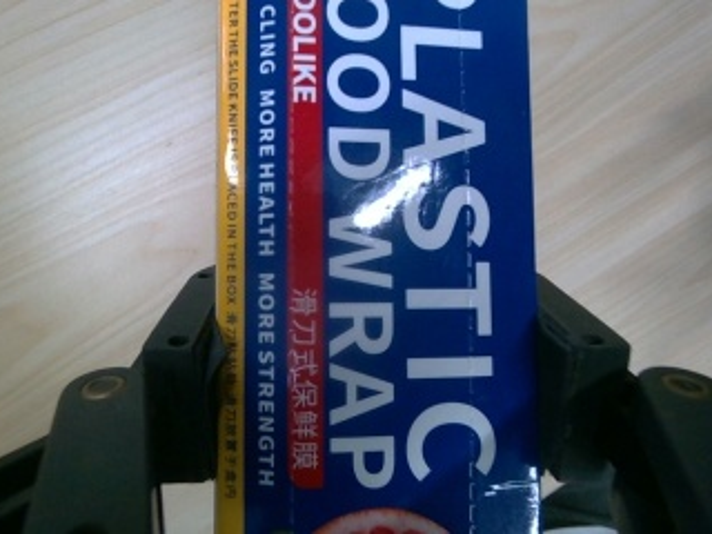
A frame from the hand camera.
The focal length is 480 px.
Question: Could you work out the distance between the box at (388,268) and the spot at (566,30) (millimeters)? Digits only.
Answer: 259

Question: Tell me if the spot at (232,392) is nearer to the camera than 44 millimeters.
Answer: no

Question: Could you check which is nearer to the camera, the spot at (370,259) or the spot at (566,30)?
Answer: spot at (370,259)

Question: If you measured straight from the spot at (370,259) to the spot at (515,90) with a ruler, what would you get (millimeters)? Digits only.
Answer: 40

